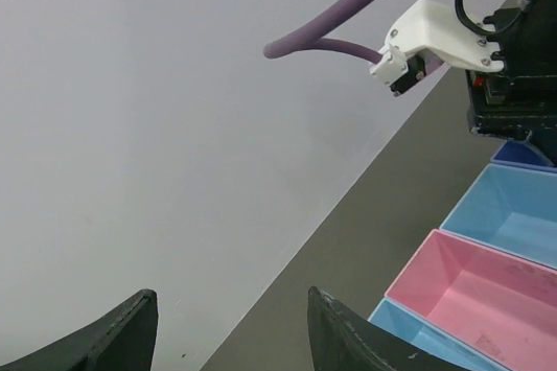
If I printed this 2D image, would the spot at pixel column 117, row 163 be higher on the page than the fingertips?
yep

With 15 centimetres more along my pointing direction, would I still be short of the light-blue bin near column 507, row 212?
yep

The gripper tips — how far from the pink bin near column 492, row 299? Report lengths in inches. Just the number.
12.3

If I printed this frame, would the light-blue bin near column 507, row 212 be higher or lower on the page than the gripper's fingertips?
higher

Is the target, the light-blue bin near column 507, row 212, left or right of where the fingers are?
right

